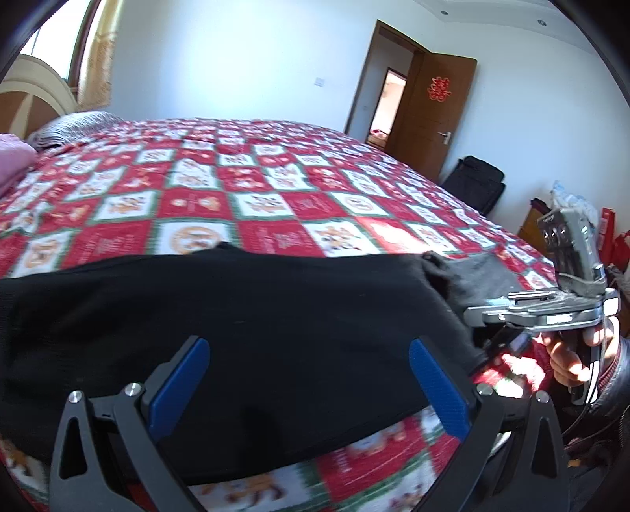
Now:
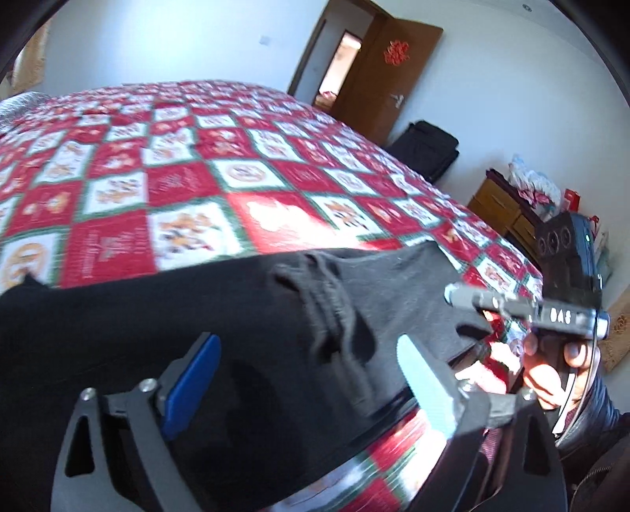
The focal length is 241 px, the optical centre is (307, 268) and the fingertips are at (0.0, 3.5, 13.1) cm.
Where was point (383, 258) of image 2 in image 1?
[465, 262]
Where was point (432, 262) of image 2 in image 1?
[494, 266]
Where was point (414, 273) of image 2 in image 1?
[484, 271]
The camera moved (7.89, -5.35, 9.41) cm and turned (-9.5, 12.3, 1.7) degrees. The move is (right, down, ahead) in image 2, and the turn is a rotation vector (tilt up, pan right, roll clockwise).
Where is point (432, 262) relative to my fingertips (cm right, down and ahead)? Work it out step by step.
Match in image 1: (494, 266)
Lens distortion: large, but it has little effect on this depth
Corrected for the turn = (494, 266) rotated by (9.5, -12.3, -1.7) degrees = (423, 224)
Disparity in y = 224 − 262 = -38 px
Pixels from centre = 224 − 268 = -44 px
Depth = (focal length × move down − pixels from centre × move ahead) ÷ disparity = (241 × (-5.35) − (-44) × 9.41) ÷ (-38) = (-1289.35 − (-414.04)) ÷ (-38) = -875.31 ÷ (-38) = 23.0 cm
Right of the camera ≈ 13.2 cm
Down from the camera ≈ -0.6 cm
Offset = (right, down, depth) − fingertips = (13.2, -0.6, 23.0) − (0.0, 3.5, 13.1) = (13.2, -4.1, 9.9) cm
Between the fingers? no
